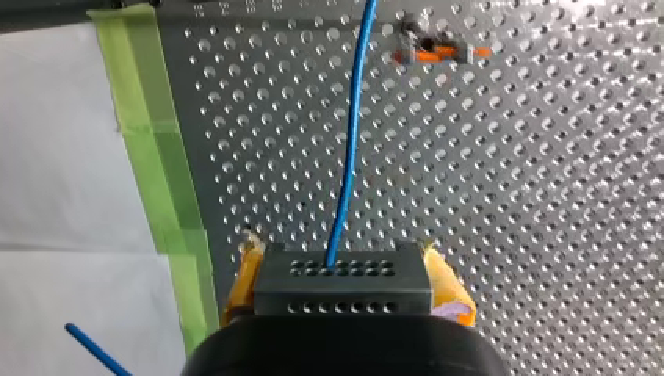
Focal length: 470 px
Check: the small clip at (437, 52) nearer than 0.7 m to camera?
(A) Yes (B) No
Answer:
A
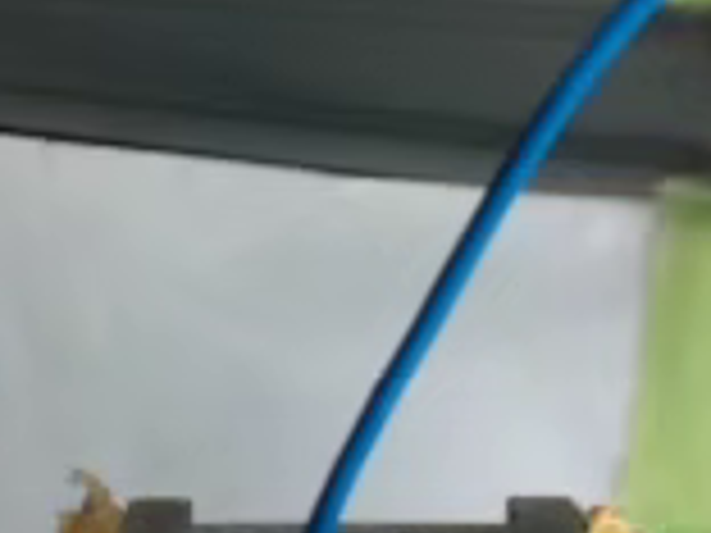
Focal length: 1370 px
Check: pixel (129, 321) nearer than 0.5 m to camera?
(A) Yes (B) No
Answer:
A
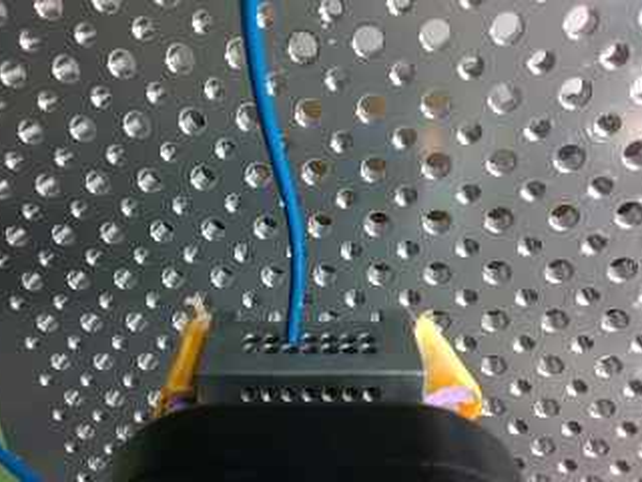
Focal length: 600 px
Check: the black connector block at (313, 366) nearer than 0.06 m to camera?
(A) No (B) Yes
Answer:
A
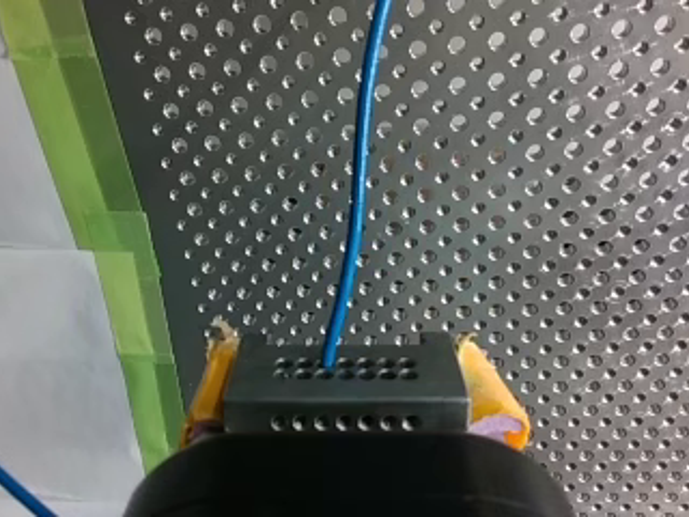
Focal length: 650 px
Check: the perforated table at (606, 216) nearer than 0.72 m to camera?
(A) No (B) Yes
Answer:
B
